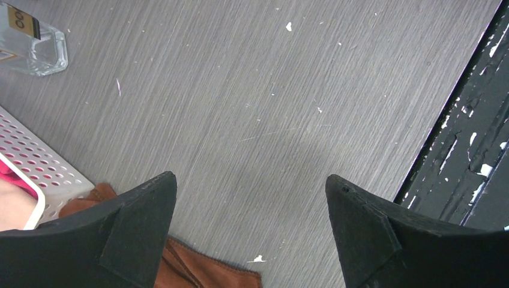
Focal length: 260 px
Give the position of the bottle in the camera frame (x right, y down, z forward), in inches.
[-11.2, -5.2, 13.0]
